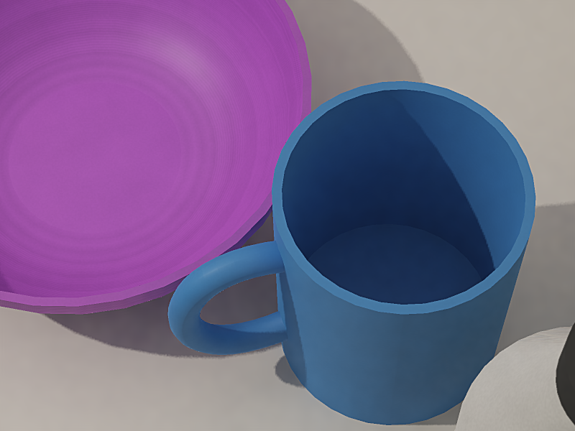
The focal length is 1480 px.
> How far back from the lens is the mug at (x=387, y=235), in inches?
It's 20.9 in away.
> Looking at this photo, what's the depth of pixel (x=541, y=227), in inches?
It's roughly 21.1 in from the lens.
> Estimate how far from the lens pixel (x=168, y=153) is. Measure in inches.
Depth: 21.6 in.
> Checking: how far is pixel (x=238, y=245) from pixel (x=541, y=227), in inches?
roughly 4.7 in
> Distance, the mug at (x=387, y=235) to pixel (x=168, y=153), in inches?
Straight line: 3.4 in.
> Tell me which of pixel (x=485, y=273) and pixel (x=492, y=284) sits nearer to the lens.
Going with pixel (x=492, y=284).
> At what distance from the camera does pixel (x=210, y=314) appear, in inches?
It's about 20.6 in away.
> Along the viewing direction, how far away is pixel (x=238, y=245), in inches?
I'd say 19.1 in.
